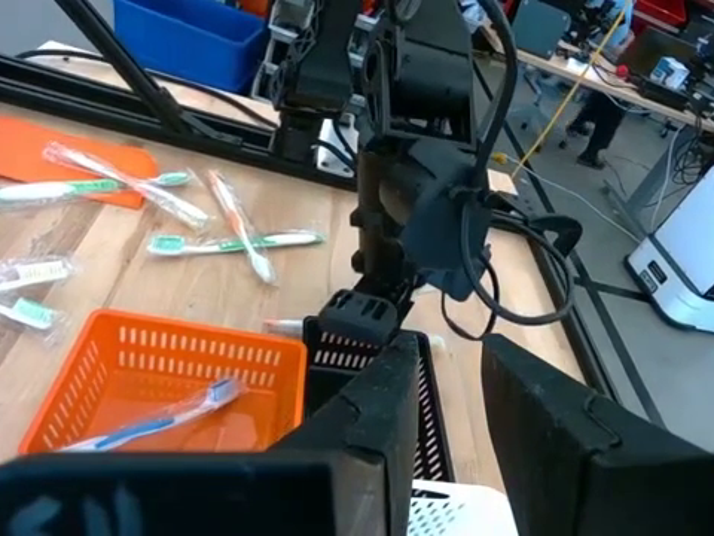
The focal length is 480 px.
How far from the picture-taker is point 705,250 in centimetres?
208.6

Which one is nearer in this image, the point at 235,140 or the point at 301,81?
the point at 301,81

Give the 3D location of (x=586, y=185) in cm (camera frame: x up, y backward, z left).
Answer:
(56.5, -315.2, -157.2)

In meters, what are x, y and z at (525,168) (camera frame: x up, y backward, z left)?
(0.639, -3.020, -1.093)

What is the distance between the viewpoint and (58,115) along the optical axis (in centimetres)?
59.1

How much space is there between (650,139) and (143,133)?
498.6cm

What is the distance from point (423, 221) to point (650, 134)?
519.6 cm

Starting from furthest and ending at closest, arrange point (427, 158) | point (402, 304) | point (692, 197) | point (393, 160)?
point (692, 197)
point (402, 304)
point (393, 160)
point (427, 158)

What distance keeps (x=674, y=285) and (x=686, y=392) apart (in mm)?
557

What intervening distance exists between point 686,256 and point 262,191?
231.4cm

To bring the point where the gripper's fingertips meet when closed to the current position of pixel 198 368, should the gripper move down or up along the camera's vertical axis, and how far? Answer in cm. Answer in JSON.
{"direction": "down", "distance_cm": 5.9}

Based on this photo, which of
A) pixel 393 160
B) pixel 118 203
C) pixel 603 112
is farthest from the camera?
pixel 603 112

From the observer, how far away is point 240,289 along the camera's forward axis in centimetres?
47.9

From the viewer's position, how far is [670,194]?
2668 millimetres

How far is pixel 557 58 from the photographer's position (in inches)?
81.53

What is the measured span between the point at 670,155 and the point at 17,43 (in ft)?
9.75

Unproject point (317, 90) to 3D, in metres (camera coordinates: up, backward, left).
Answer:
(0.202, -0.552, 0.044)

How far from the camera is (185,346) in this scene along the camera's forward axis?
37.4 centimetres

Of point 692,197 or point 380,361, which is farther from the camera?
point 692,197

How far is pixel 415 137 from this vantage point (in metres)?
0.32

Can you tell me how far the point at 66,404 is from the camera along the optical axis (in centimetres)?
31.4

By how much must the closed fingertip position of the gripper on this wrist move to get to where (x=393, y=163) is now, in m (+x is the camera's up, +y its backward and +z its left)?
(0.091, -0.221, -0.005)

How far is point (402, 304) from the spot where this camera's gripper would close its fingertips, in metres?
0.31

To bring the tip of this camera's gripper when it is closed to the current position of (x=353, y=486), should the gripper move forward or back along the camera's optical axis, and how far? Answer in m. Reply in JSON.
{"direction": "back", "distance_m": 0.068}

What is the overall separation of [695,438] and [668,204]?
4.925 ft

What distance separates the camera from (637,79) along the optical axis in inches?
88.16

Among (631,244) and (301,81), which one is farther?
(631,244)
